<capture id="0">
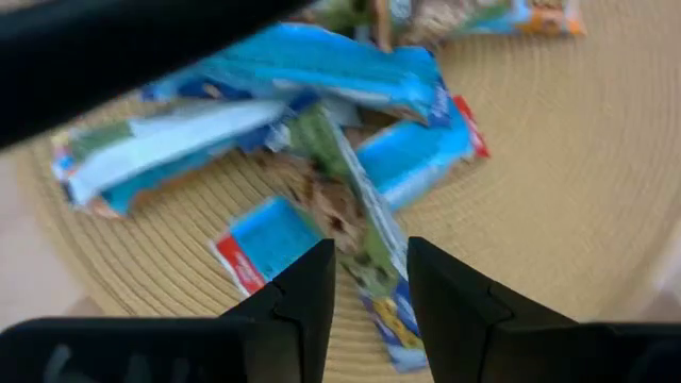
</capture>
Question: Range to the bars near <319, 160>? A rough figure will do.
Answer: 137 millimetres.

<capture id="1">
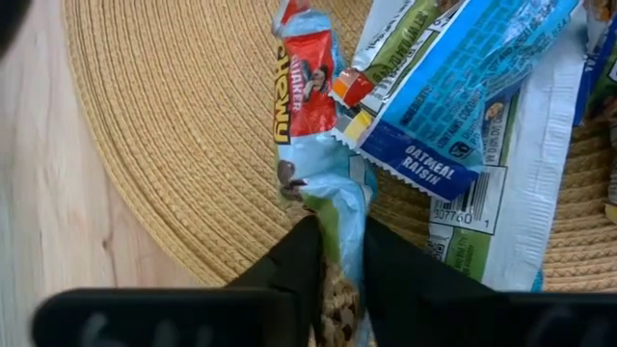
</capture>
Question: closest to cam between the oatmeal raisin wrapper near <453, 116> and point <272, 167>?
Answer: The oatmeal raisin wrapper near <453, 116>.

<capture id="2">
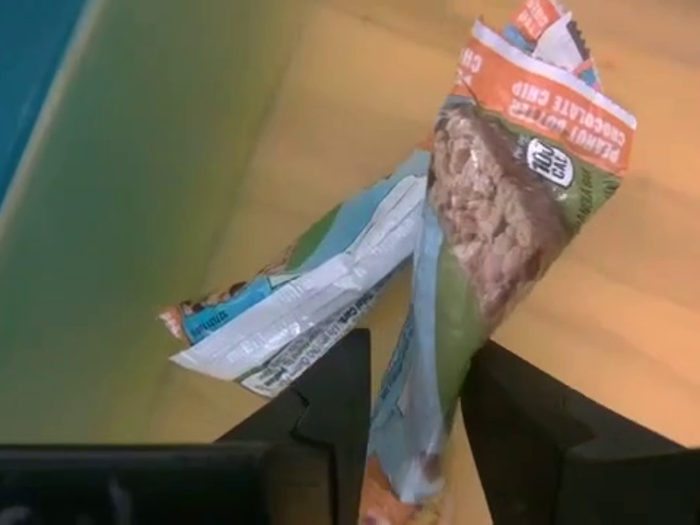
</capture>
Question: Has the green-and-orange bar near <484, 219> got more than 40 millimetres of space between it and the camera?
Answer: Yes.

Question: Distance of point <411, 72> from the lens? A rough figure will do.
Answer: 139 millimetres.

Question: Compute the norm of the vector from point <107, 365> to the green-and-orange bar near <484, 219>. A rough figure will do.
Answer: 92 millimetres.

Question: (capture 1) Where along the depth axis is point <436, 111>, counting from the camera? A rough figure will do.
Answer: 84 millimetres.

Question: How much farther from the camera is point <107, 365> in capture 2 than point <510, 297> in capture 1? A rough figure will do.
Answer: 77 millimetres.

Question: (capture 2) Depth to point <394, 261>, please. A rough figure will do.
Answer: 96 millimetres.

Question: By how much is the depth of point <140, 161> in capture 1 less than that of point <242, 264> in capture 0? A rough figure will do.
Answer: 23 millimetres.

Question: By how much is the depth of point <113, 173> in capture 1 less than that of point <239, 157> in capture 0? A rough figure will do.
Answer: 33 millimetres.

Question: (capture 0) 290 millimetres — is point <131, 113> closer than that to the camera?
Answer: Yes.

